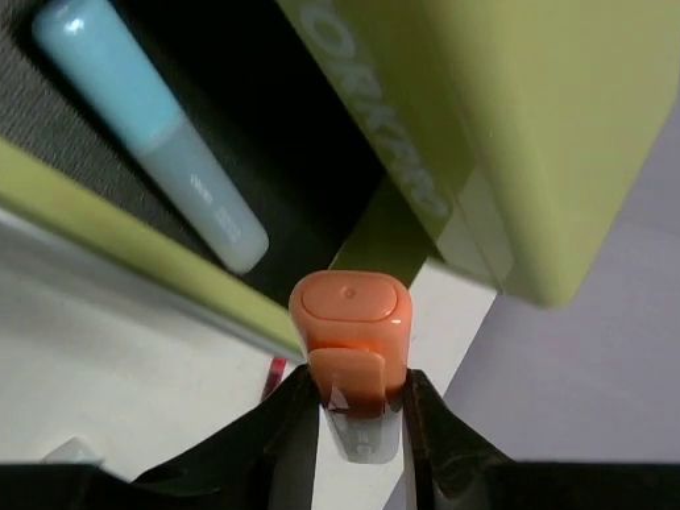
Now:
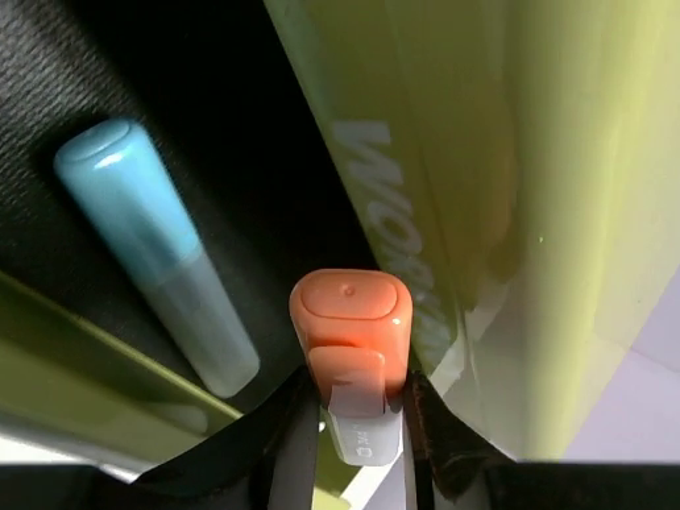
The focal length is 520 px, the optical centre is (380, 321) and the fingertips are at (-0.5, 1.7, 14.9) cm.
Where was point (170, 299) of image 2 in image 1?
[164, 166]
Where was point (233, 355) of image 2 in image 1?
[238, 227]
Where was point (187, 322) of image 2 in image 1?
[185, 190]
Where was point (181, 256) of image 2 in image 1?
[164, 120]
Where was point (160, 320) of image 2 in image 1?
[158, 188]
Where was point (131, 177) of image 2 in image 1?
[99, 39]
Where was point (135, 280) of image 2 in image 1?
[126, 145]
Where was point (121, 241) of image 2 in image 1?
[106, 105]
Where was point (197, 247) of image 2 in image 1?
[178, 112]
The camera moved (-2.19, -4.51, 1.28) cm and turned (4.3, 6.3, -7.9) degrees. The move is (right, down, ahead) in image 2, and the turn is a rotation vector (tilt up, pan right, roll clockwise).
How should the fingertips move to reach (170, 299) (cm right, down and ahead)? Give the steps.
Match in image 1: (164, 166)
Lens distortion: small
Without the rotation = (164, 166) rotated by (-4.3, -6.3, 7.9) degrees = (121, 168)
Disparity in y = 168 - 299 = -131 px
Pixels from centre = 168 - 321 = -153 px
Depth = (focal length * move down - pixels from centre * move ahead) / disparity = (520 * (-4.51) - (-153) * 1.28) / (-131) = (-2345.2 - (-195.84)) / (-131) = -2149.36 / (-131) = 16.4 cm
Right of the camera = (x - centre x) * depth / focal length = (170 - 380) * 16.4 / 520 = -6.6 cm
Down from the camera = (y - centre y) * depth / focal length = (299 - 321) * 16.4 / 520 = -0.7 cm
From the fingertips = (right, down, depth) - fingertips = (-6.6, -0.7, 16.4) - (-0.5, 1.7, 14.9) = (-6.1, -2.4, 1.5) cm
If I closed now, would that point be between the fingertips? no
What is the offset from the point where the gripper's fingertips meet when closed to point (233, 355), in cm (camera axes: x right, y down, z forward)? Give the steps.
Match in image 1: (238, 227)
Lens distortion: small
Without the rotation = (238, 227) rotated by (-4.3, -6.3, 7.9) degrees = (189, 241)
Disparity in y = 241 - 355 = -114 px
Pixels from centre = 241 - 321 = -80 px
Depth = (focal length * move down - pixels from centre * move ahead) / disparity = (520 * (-4.51) - (-80) * 1.28) / (-114) = (-2345.2 - (-102.4)) / (-114) = -2242.8 / (-114) = 19.7 cm
Right of the camera = (x - centre x) * depth / focal length = (233 - 380) * 19.7 / 520 = -5.6 cm
Down from the camera = (y - centre y) * depth / focal length = (355 - 321) * 19.7 / 520 = 1.3 cm
From the fingertips = (right, down, depth) - fingertips = (-5.6, 1.3, 19.7) - (-0.5, 1.7, 14.9) = (-5.1, -0.4, 4.8) cm
If I closed now, would that point be between the fingertips? no
